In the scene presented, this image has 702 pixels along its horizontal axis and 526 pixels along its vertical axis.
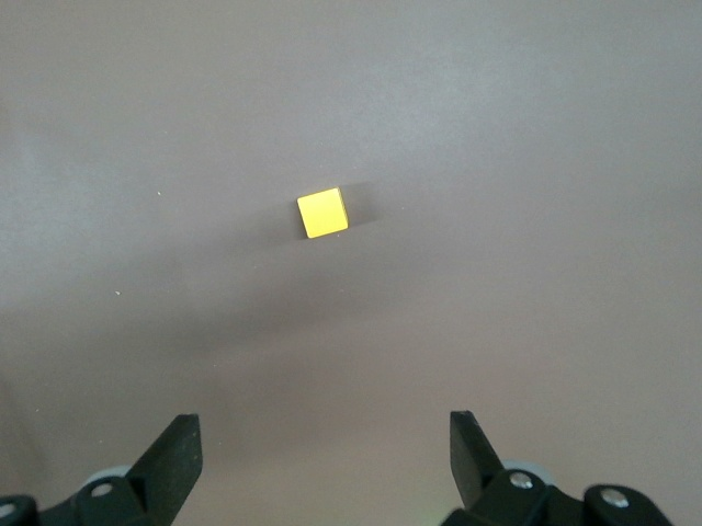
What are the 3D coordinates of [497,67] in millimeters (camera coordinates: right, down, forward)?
(173, -238, 507)

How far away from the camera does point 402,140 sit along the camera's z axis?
528 mm

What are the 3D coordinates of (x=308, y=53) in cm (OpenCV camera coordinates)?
(-5.4, -25.3, 50.5)

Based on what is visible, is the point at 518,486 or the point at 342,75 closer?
the point at 518,486

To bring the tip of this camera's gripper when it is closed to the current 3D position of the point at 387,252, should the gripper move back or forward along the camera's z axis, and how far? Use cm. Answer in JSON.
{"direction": "forward", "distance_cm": 39.8}

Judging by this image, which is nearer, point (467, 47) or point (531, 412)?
point (467, 47)

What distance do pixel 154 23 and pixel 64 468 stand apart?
25.49 inches

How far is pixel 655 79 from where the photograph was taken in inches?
20.01

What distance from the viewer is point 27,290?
576 mm

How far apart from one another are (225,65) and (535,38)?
37.2cm

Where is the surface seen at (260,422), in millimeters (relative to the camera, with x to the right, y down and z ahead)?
(-137, 232, 621)

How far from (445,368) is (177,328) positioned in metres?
0.380

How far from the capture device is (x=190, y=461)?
14.0 centimetres

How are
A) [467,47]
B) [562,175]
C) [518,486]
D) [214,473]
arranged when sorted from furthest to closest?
1. [214,473]
2. [562,175]
3. [467,47]
4. [518,486]

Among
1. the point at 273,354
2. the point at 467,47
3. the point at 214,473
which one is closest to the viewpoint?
the point at 467,47

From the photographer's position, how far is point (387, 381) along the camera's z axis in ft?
1.983

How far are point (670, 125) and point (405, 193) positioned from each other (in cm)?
33.7

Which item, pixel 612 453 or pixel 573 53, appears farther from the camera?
pixel 612 453

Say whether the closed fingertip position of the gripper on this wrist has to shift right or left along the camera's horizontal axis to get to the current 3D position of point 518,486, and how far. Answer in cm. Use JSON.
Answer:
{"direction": "right", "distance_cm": 5.0}

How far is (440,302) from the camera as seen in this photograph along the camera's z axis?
1.893 ft

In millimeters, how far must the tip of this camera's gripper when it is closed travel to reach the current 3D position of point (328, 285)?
411

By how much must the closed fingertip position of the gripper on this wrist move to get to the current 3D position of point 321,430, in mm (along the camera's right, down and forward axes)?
(-36, 184, 459)

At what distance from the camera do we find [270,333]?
1.933ft

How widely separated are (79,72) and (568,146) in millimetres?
609

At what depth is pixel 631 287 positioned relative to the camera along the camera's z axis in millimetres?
569

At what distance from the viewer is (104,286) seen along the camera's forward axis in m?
0.574

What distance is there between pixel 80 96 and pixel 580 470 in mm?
863
